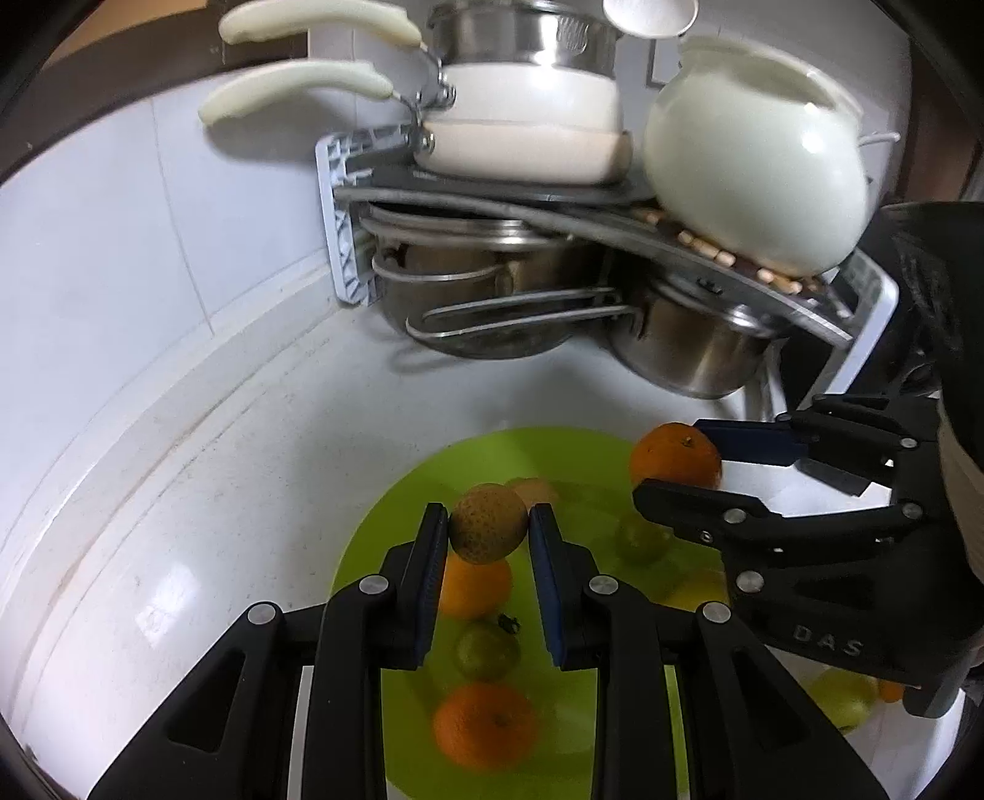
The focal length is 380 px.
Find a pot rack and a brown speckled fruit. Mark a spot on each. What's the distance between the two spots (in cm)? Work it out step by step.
Pot rack: at (589, 215), depth ≈ 19.3 cm
Brown speckled fruit: at (490, 517), depth ≈ 11.1 cm
Difference in the image plane ≈ 15.9 cm
Depth difference = 19.3 - 11.1 = 8.2 cm
Straight-line distance = sqrt(difference in the image plane^2 + depth difference^2) = sqrt(15.9^2 + 8.2^2) = 17.9 cm
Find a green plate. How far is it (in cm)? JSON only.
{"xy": [585, 468], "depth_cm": 21.1}
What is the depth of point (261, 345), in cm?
27.0
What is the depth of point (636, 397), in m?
0.275
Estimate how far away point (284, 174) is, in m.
0.223
